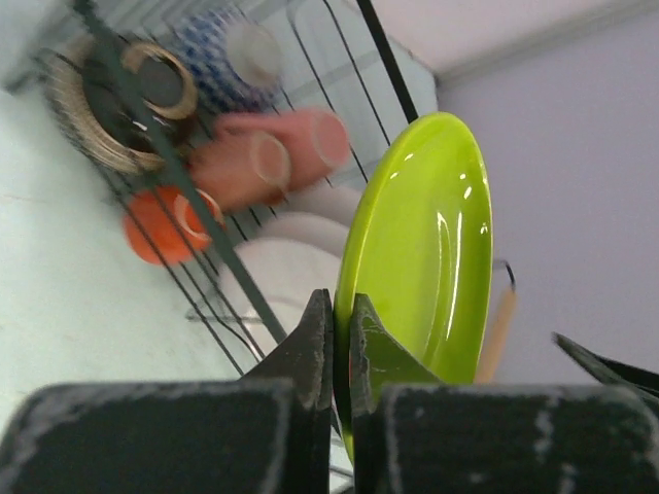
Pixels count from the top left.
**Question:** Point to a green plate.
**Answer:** (427, 247)

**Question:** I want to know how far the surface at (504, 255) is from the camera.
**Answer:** Around 0.884 meters.

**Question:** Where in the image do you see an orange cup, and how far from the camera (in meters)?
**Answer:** (160, 221), 0.341 meters

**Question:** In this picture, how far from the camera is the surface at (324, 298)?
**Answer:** Around 0.130 meters.

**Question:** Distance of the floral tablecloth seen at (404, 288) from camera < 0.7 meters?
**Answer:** No floral tablecloth in this image.

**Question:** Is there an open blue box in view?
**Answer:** No.

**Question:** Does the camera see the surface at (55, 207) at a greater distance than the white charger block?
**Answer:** Not found.

